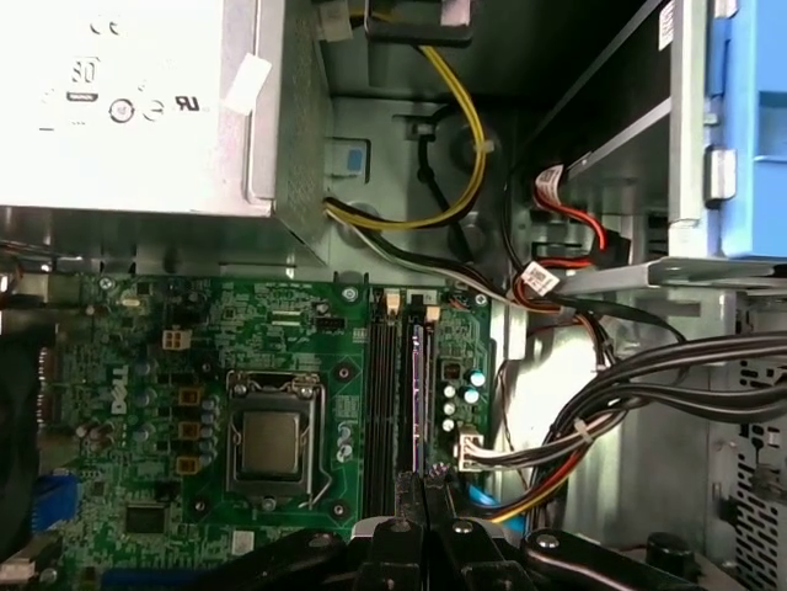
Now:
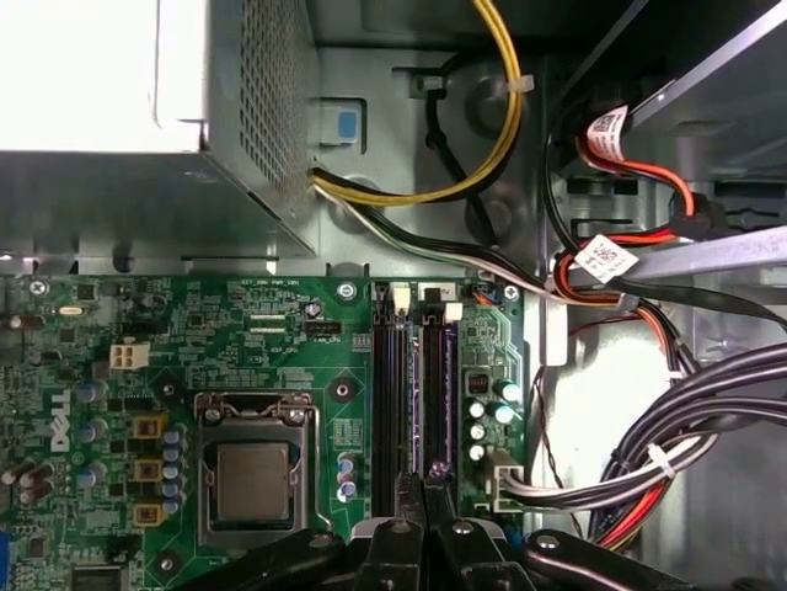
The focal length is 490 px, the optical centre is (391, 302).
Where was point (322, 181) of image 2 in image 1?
[333, 207]
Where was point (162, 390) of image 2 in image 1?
[201, 368]
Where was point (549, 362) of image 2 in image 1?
[510, 356]
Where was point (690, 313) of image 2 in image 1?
[614, 321]
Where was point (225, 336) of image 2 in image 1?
[252, 327]
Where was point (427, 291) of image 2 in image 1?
[413, 296]
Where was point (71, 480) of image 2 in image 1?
[127, 436]
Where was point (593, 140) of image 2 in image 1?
[539, 188]
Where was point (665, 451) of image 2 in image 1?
[587, 423]
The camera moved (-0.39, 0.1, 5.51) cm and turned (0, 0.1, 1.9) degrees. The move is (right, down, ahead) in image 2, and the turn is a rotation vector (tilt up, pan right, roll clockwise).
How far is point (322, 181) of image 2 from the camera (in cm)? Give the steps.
Match in image 1: (333, 207)
Lens distortion: small
Without the rotation = (333, 207) rotated by (0, -0.1, -1.9) degrees = (329, 209)
Disparity in y = 209 - 181 = 28 px
Pixels from centre = 209 - 302 = -93 px
Depth = (focal length * move down - pixels from centre * move ahead) / disparity = (490 * 0.1 - (-93) * 5.51) / 28 = (49 - (-512.43)) / 28 = 561.43 / 28 = 20.1 cm
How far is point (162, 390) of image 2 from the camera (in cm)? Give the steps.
Match in image 1: (201, 368)
Lens distortion: small
Without the rotation = (201, 368) rotated by (0, -0.1, -1.9) degrees = (202, 374)
Disparity in x = 202 - 162 = 40 px
Pixels from centre = 202 - 391 = -189 px
Depth = (focal length * move right - pixels from centre * move ahead) / disparity = (490 * (-0.39) - (-189) * 5.51) / 40 = (-191.1 - (-1041.39)) / 40 = 850.29 / 40 = 21.3 cm
